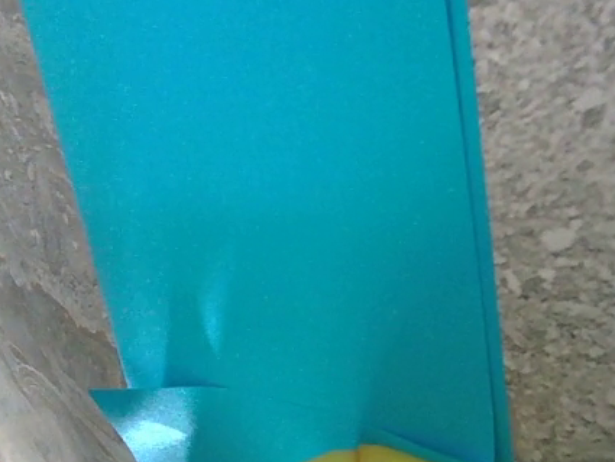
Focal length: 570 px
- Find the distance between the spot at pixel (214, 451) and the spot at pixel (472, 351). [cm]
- About 7.4 centimeters.
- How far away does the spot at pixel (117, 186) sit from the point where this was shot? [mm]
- About 122 millimeters.
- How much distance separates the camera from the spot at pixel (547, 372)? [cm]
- About 6.6 centimeters.
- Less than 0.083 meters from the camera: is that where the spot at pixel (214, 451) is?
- No.
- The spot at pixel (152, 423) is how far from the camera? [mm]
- About 138 millimeters.
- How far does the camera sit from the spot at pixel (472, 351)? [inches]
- About 2.8 inches.
